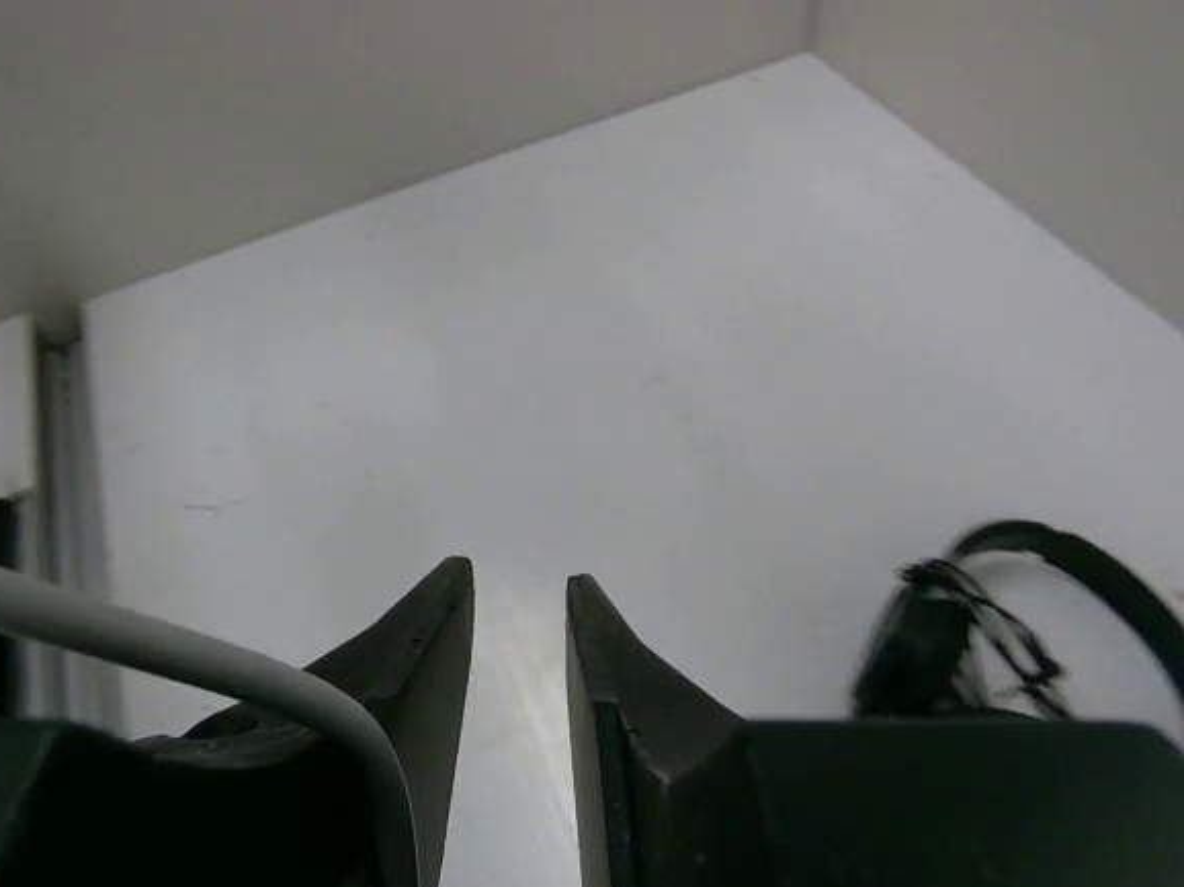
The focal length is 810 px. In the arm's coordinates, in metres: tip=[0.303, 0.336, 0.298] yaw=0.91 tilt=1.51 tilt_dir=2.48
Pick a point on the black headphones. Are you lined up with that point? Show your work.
Black headphones: at (918, 666)
Where the gripper would land if it went straight down: (599, 882)
Gap right in the picture ~ 0.147 m
Gap up in the picture ~ 0.074 m
Picture right, in the arm's axes = (cos(yaw), sin(yaw)) = (cos(0.91), sin(0.91)) = (0.614, 0.790)
Picture up, in the arm's axes = (-sin(yaw), cos(yaw)) = (-0.790, 0.614)
Move = gap right * picture right + gap up * picture up = 0.147 * (0.614, 0.790) + 0.074 * (-0.790, 0.614) = (0.032, 0.162) m
Goal = tip + move = (0.303, 0.336) + (0.032, 0.162) = (0.335, 0.498) m
Length of the move = sqrt(0.032**2 + 0.162**2) = 0.165 m
Lined up (within 0.02 m)? 0.165 >= 0.02, so no
